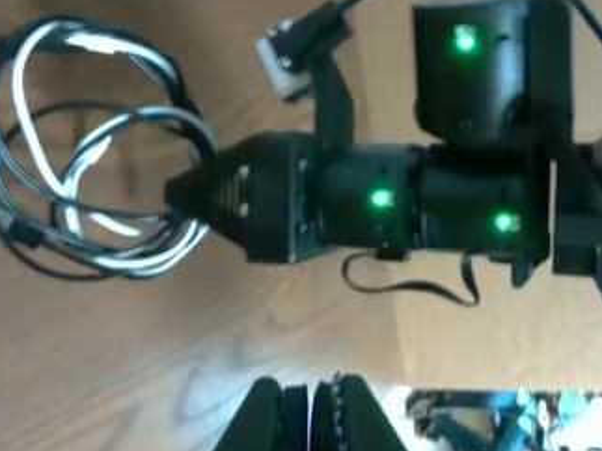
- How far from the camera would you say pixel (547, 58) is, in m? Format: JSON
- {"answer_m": 0.240}
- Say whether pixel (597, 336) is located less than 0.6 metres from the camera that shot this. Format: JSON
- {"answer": false}
